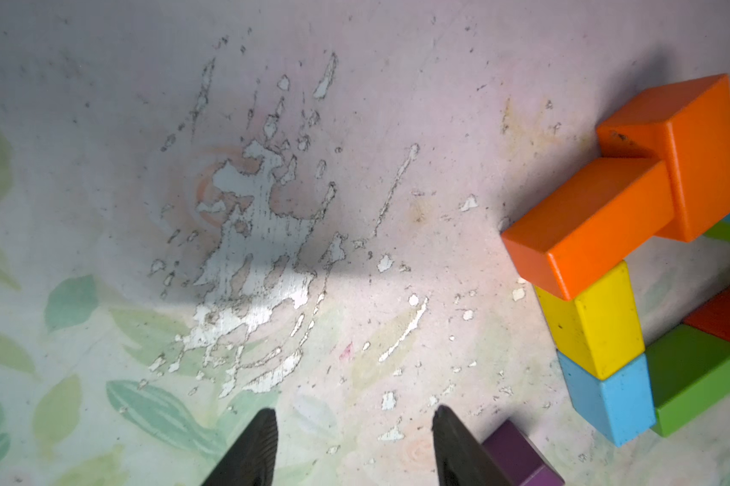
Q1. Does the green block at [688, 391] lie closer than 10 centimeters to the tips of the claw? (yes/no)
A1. No.

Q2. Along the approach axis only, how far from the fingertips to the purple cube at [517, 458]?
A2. 0.033 meters.

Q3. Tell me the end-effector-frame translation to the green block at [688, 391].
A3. Right 0.197 meters / down 0.063 meters / forward 0.051 meters.

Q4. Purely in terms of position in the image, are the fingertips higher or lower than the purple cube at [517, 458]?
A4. Higher.

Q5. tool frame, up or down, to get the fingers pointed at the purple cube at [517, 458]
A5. Down.

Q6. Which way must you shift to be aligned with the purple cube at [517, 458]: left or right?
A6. Right.

